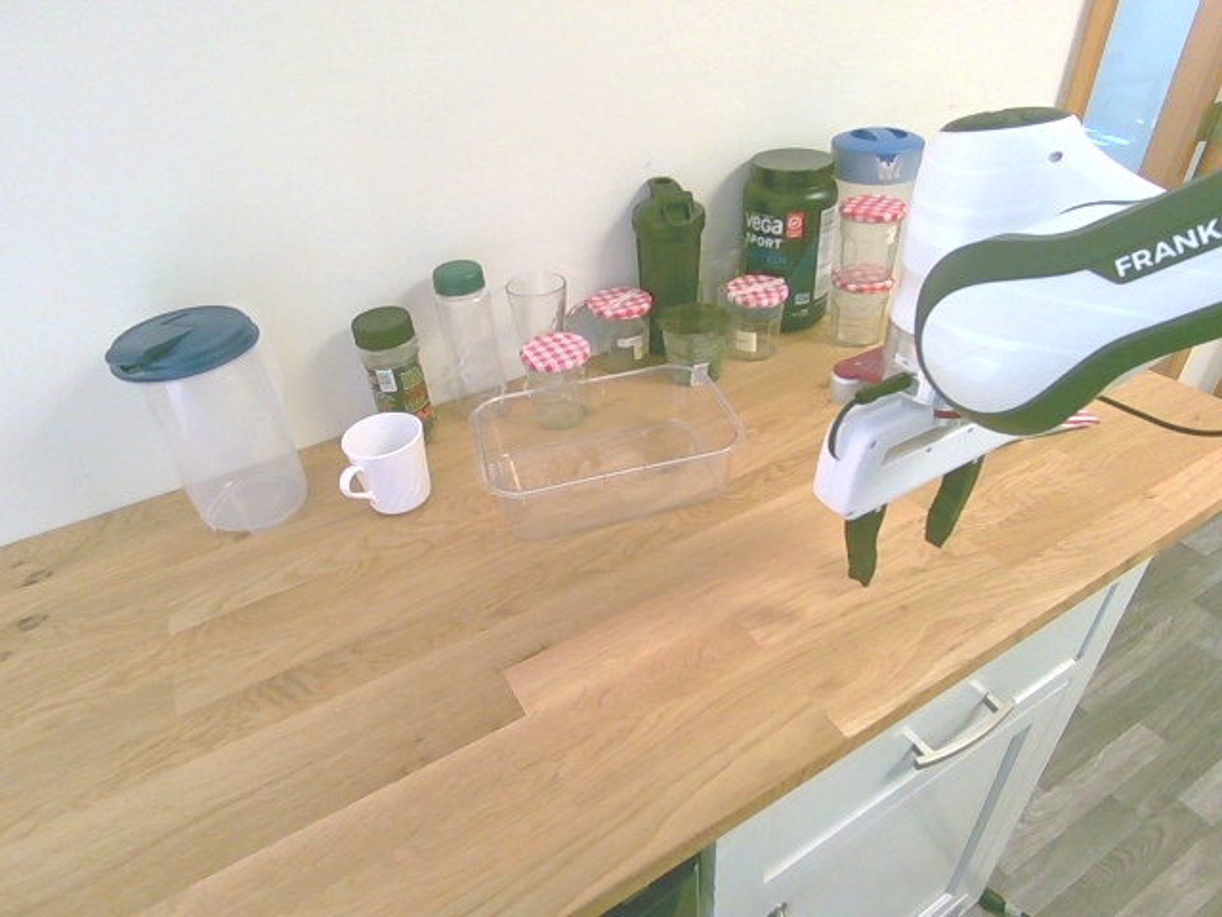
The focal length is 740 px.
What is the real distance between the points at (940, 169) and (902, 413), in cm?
15.3
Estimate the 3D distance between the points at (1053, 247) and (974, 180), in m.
0.11
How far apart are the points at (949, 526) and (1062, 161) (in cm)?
31.3
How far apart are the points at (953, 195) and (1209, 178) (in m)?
0.16
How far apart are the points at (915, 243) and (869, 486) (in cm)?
16.3
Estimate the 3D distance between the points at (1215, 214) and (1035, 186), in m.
0.14
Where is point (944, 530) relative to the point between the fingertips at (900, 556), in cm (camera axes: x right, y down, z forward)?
3.8, -2.2, 0.1
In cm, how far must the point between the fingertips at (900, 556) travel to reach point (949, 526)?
4.8
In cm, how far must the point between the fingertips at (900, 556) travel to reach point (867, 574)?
5.2
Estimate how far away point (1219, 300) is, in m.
0.29
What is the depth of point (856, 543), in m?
0.59
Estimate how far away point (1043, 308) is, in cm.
32.9
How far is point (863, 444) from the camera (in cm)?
49.0
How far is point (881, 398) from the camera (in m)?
0.50
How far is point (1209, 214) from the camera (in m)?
0.28
